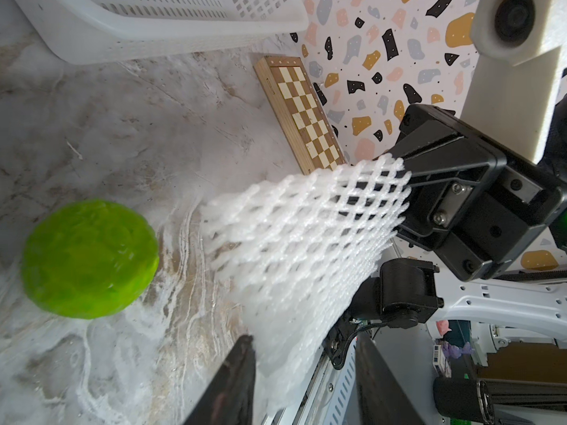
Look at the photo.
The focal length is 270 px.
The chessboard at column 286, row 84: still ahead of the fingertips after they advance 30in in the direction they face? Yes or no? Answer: no
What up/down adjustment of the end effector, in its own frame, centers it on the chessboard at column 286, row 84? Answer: up 1.7in
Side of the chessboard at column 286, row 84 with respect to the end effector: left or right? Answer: left
